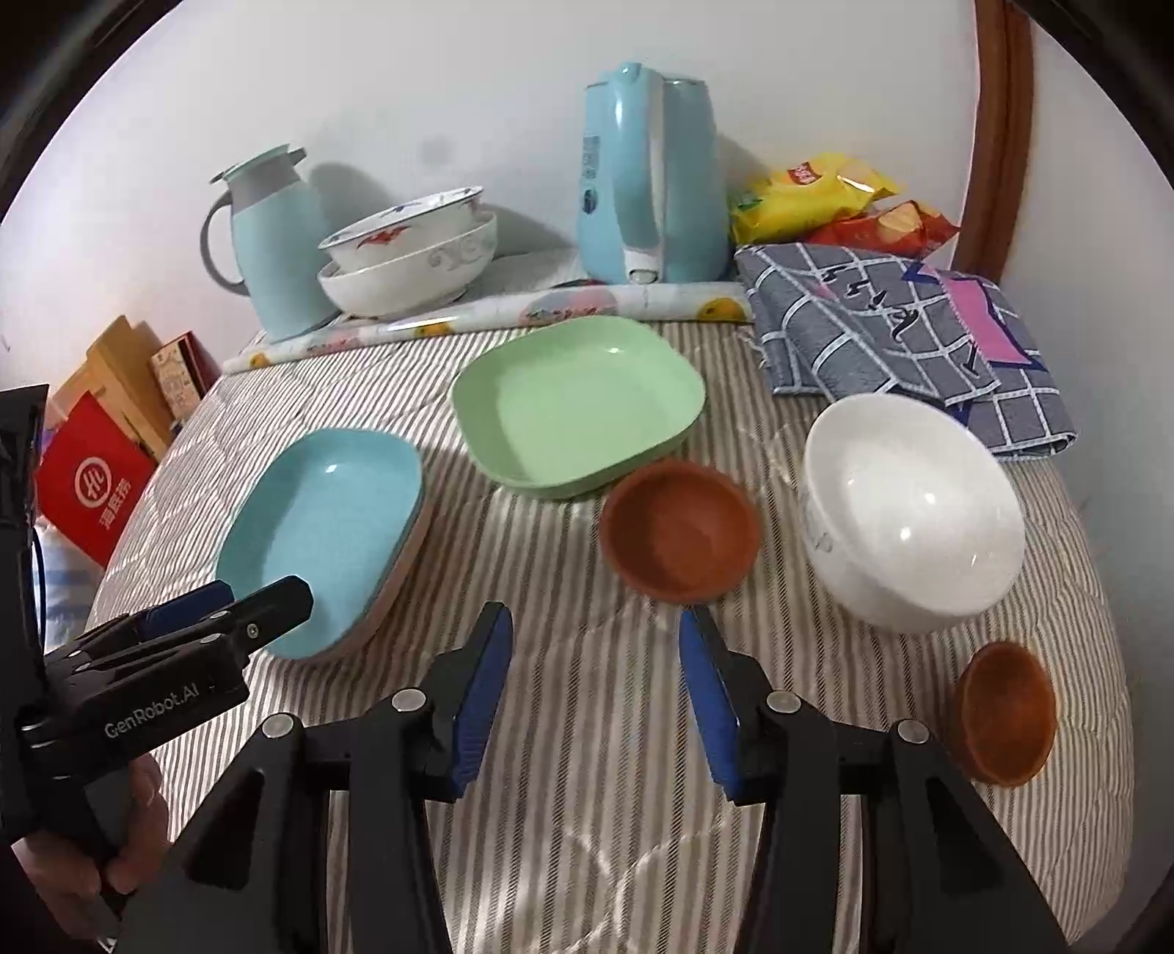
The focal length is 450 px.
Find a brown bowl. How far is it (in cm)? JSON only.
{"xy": [678, 529], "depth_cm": 21.9}
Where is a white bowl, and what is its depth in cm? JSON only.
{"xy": [909, 507], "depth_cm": 19.7}
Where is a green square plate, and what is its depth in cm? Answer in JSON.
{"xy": [580, 401], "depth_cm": 29.8}
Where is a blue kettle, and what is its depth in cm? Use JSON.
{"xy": [649, 184], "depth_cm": 25.0}
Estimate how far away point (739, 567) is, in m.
0.18
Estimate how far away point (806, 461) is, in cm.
17.3
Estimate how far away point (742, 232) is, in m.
0.35
